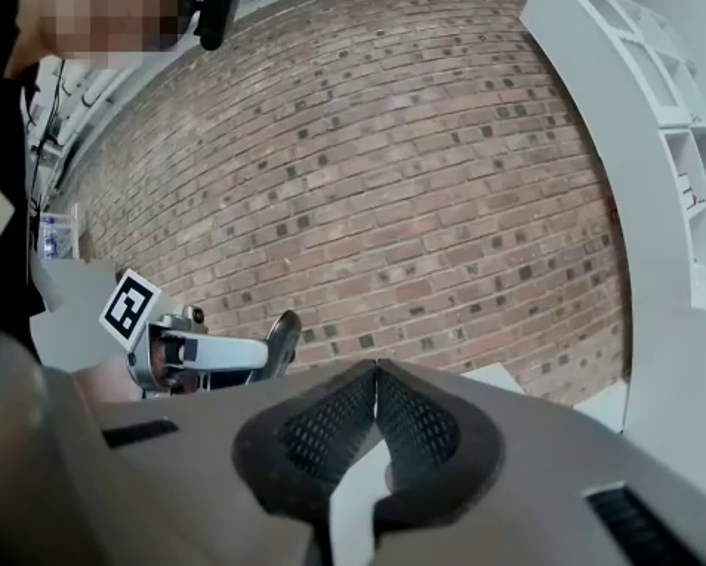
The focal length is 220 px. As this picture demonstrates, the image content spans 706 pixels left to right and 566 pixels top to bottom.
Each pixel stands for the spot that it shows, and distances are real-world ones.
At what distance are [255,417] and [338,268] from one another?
0.629 meters

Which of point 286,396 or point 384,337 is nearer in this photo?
point 286,396

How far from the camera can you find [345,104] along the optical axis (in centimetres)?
60.8

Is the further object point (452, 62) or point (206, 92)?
point (206, 92)

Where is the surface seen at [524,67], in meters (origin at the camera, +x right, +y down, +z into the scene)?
(0.615, -0.783, 0.447)

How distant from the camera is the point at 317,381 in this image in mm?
90

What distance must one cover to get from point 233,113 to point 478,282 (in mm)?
1091

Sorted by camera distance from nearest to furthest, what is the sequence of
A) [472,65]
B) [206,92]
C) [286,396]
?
[286,396] → [472,65] → [206,92]

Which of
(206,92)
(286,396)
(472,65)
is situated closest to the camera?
(286,396)

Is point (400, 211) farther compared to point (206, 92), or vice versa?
point (206, 92)

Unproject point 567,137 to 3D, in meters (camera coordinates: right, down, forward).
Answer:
(0.736, -0.488, 0.462)

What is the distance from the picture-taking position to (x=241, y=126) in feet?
2.278

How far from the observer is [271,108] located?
0.662 metres

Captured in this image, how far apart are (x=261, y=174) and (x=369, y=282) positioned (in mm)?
521

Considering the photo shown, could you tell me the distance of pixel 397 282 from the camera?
651 mm

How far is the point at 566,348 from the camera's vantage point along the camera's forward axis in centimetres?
56.7

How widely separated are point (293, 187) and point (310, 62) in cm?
51.3

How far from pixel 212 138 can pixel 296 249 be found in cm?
60.8

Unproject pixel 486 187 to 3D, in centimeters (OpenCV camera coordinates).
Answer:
(39.7, -28.1, 55.8)

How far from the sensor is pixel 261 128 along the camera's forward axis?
2.228ft

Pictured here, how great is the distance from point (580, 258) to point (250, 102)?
4.363 ft

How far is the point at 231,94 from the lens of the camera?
0.689 m

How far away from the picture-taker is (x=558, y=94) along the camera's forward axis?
0.435 meters
